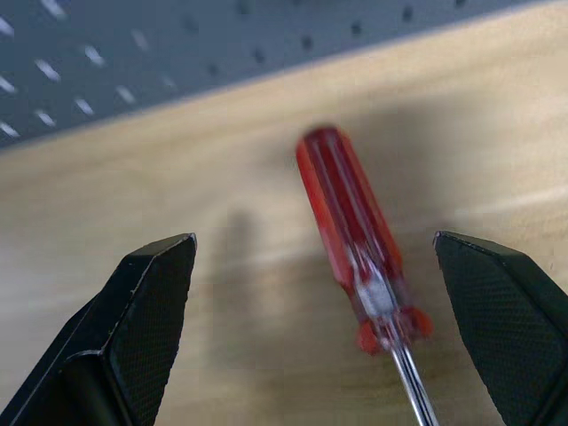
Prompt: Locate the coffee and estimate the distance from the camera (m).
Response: not in frame

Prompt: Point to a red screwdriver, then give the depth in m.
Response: column 355, row 240, 0.12 meters

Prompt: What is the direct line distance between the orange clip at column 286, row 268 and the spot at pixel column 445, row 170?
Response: orange clip not found

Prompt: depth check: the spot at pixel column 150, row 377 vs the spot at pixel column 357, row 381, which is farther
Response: the spot at pixel column 357, row 381

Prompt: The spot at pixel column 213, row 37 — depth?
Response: around 0.16 meters

